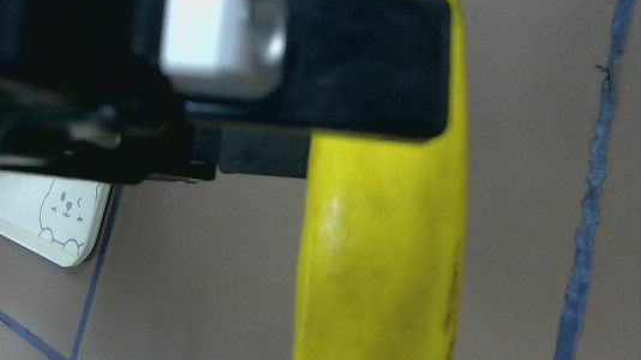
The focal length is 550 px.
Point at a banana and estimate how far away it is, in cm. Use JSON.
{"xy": [385, 209], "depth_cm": 10.9}
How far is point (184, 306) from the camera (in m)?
0.428
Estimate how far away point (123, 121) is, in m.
0.073
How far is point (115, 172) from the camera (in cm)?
12.4
